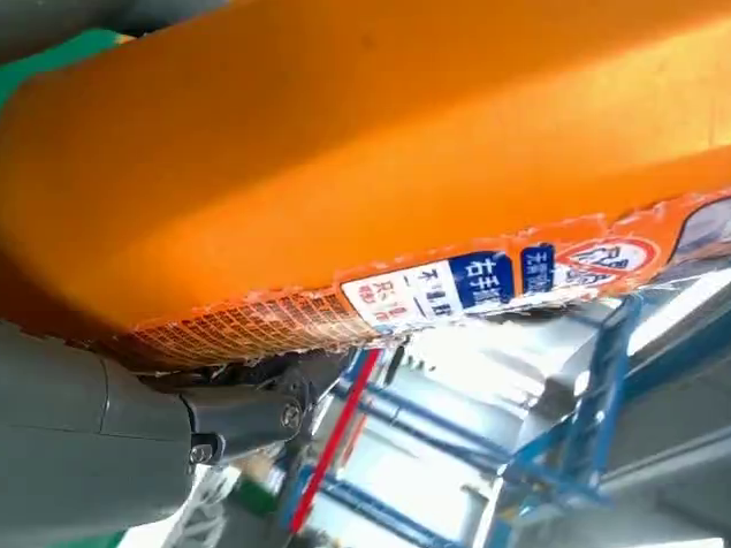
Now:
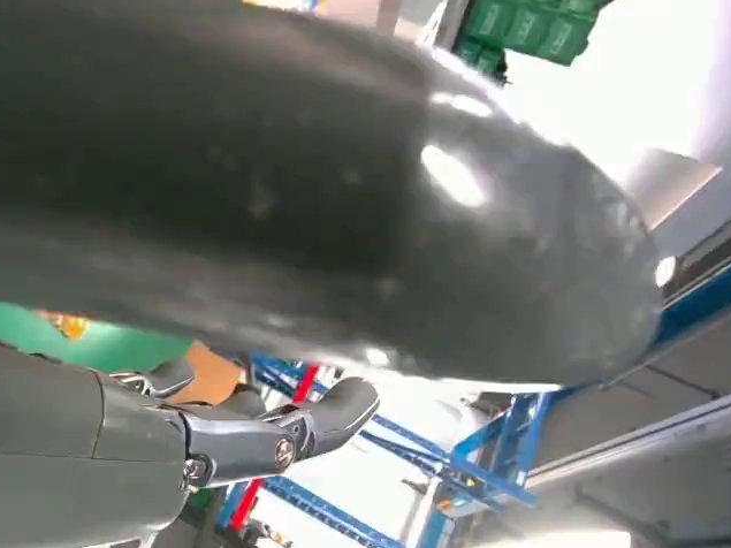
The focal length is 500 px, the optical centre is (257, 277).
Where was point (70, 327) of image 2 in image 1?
hidden
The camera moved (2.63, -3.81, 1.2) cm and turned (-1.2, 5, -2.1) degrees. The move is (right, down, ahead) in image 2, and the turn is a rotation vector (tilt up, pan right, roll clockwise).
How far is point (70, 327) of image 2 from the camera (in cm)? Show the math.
Match in image 1: hidden, so can't triangulate
Depth ≈ 51.8 cm
